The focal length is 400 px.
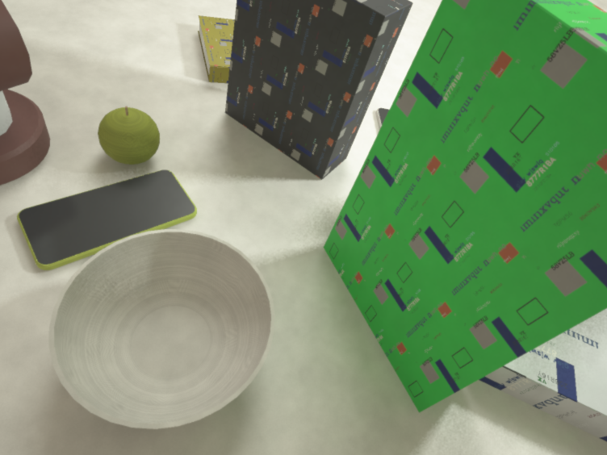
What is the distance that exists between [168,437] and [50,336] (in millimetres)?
114

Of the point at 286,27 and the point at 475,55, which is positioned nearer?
the point at 475,55

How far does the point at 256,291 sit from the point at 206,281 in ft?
0.179

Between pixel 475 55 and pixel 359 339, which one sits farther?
pixel 359 339

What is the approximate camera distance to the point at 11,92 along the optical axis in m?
0.436

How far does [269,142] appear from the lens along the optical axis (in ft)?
1.760

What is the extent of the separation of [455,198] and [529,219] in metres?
0.052

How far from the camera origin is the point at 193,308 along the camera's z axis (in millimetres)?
366

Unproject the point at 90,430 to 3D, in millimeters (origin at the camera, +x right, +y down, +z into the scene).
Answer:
(-157, 150, 295)

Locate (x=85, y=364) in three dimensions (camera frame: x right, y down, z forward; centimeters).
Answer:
(-16.3, 10.2, 29.9)

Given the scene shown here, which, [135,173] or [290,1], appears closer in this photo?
[290,1]

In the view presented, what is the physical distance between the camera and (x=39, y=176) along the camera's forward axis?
420mm

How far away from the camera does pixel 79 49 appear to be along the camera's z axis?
0.565 meters

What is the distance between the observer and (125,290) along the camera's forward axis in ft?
1.142

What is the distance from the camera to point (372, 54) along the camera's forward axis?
1.279ft

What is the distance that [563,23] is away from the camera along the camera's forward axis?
19.0 cm

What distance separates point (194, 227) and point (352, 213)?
6.70 inches
